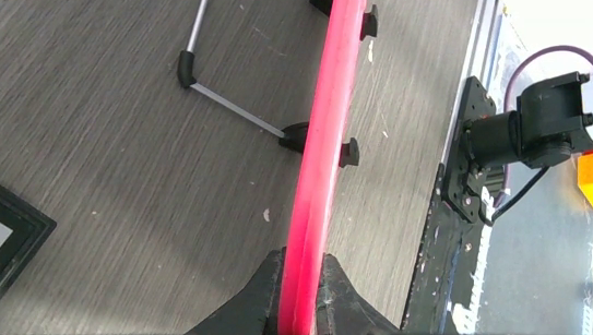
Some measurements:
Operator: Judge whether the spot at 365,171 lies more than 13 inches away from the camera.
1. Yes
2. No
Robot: 1. Yes
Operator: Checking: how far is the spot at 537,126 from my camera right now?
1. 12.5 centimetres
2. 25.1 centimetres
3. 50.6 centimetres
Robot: 3. 50.6 centimetres
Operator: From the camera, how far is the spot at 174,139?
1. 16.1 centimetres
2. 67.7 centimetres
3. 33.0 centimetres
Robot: 3. 33.0 centimetres
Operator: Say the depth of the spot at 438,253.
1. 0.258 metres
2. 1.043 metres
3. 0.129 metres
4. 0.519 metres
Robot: 4. 0.519 metres
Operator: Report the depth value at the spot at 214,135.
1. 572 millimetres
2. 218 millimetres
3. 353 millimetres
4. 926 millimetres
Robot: 3. 353 millimetres
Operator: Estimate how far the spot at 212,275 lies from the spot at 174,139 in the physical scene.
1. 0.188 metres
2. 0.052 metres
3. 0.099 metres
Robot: 3. 0.099 metres
